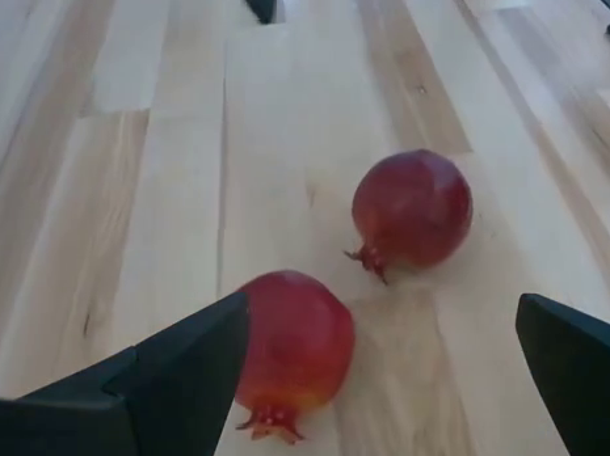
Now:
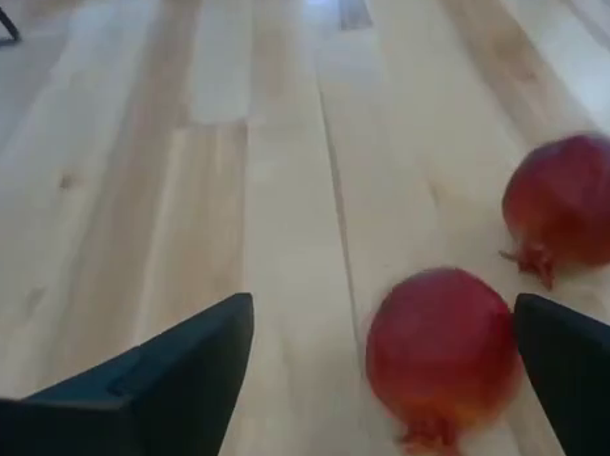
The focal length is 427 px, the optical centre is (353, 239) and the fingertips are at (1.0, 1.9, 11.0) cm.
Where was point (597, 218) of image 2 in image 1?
[421, 226]
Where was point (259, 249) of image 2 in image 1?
[141, 244]
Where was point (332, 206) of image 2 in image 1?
[215, 203]
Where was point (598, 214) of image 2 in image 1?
[422, 222]
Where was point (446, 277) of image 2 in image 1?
[287, 279]
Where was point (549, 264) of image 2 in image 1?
[380, 266]
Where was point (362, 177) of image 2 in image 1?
[248, 175]
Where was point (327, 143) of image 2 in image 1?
[222, 139]
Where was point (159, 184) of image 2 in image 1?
[54, 171]
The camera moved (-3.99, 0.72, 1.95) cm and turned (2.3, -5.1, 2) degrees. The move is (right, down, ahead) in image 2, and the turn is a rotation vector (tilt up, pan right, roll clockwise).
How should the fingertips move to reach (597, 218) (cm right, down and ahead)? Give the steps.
In image 1: (421, 226)
Lens distortion: small
With the camera's turn undone = (421, 226) rotated by (-2.3, 5.1, -2) degrees = (460, 240)
Shift in x = 460 - 597 = -137 px
Pixels from centre = 460 - 353 = 107 px
Depth = (focal length * move right - pixels from centre * move ahead) / shift = (427 * (-3.99) - 107 * 1.95) / (-137) = (-1703.73 - 208.65) / (-137) = -1912.38 / (-137) = 14.0 cm
Right of the camera = (x - centre x) * depth / focal length = (597 - 353) * 14.0 / 427 = 8.0 cm
Down from the camera = (y - centre y) * depth / focal length = (218 - 239) * 14.0 / 427 = -0.7 cm
Offset = (right, down, depth) - fingertips = (8.0, -0.7, 14.0) - (1.0, 1.9, 11.0) = (7.0, -2.6, 3.0) cm
Between the fingers? no
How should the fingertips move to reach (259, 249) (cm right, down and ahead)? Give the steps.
In image 1: (141, 244)
Lens distortion: small
With the camera's turn undone = (141, 244) rotated by (-2.3, 5.1, -2) degrees = (187, 267)
Shift in x = 187 - 259 = -72 px
Pixels from centre = 187 - 353 = -166 px
Depth = (focal length * move right - pixels from centre * move ahead) / shift = (427 * (-3.99) - (-166) * 1.95) / (-72) = (-1703.73 - (-323.7)) / (-72) = -1380.03 / (-72) = 19.2 cm
Right of the camera = (x - centre x) * depth / focal length = (259 - 353) * 19.2 / 427 = -4.2 cm
Down from the camera = (y - centre y) * depth / focal length = (249 - 239) * 19.2 / 427 = 0.4 cm
Offset = (right, down, depth) - fingertips = (-4.2, 0.4, 19.2) - (1.0, 1.9, 11.0) = (-5.2, -1.5, 8.2) cm
Between the fingers? no
